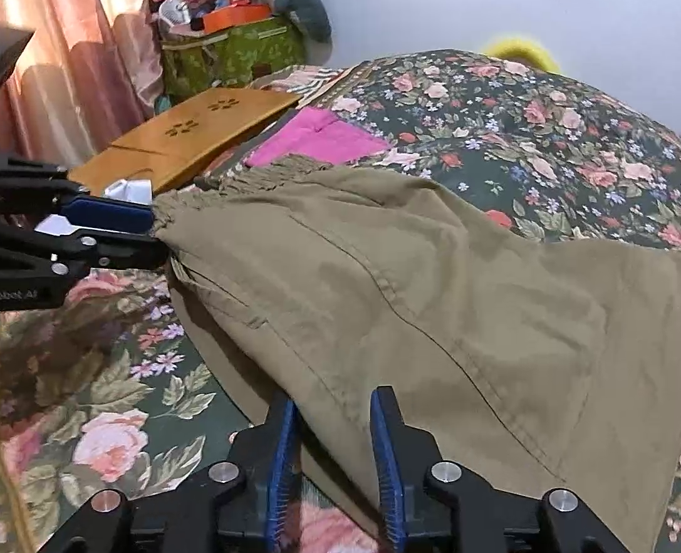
(1) Camera distance of the spot at column 40, row 247? Use a full sentence.
Solution: The spot at column 40, row 247 has a depth from the camera of 0.129 meters.
(2) Which is nearer in depth, the spot at column 628, row 233 or the spot at column 121, row 37? Use a full sentence.
Solution: Of the spot at column 628, row 233 and the spot at column 121, row 37, the shallower in depth is the spot at column 628, row 233.
(3) how far past the spot at column 538, row 111 is the spot at column 219, row 91, depth-wise
Use a full sentence.
Solution: The difference in camera distance, the spot at column 219, row 91 minus the spot at column 538, row 111, is 0.347 meters.
(4) Please estimate how far the spot at column 312, row 392 lies from the spot at column 219, row 91. Use a full sentence.
Solution: From the spot at column 312, row 392 to the spot at column 219, row 91 it is 1.047 meters.
(5) Find the distance between the spot at column 434, row 17 and the camera. Use a full sentence.
Solution: From where the picture was taken, the spot at column 434, row 17 is about 1.293 meters away.
(6) The spot at column 434, row 17 to the spot at column 538, row 111, how far? Use a full sentence.
Solution: Going straight from the spot at column 434, row 17 to the spot at column 538, row 111 covers 1.022 meters.
(7) Work out how far the spot at column 312, row 392 is from the camera's viewpoint. Use a full sentence.
Solution: From the look of it, the spot at column 312, row 392 is 0.126 meters from the camera.
(8) So how far is the spot at column 40, row 247 from the spot at column 628, row 233? Use a full sentence.
Solution: Measured in 3D, the distance from the spot at column 40, row 247 to the spot at column 628, row 233 is 0.512 meters.
